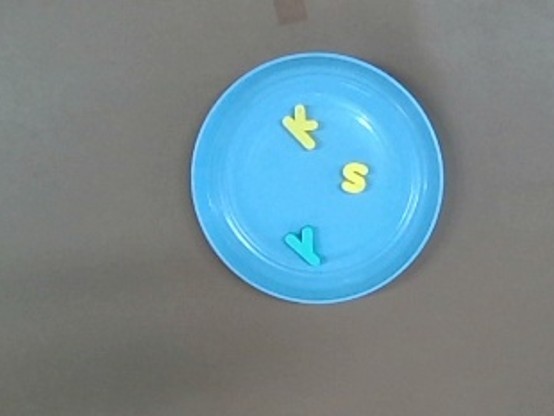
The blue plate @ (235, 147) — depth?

21.9 in

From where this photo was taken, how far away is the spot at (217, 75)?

22.1 in

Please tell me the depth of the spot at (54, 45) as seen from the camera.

22.5 in

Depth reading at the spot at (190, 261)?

23.0 in

